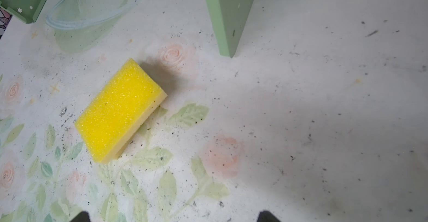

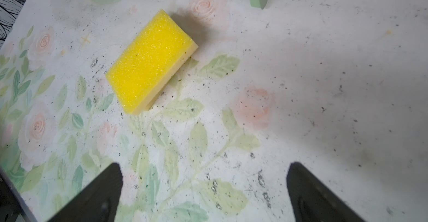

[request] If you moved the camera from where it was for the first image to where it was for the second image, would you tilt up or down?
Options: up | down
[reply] down
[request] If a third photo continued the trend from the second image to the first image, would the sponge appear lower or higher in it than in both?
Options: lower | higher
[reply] lower
